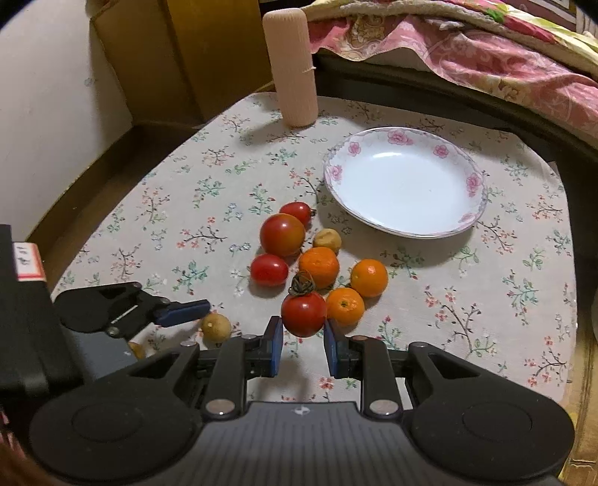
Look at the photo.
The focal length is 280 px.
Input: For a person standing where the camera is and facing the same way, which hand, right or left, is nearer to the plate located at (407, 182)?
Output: right
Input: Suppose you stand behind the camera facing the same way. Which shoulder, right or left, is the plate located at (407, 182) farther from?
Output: left
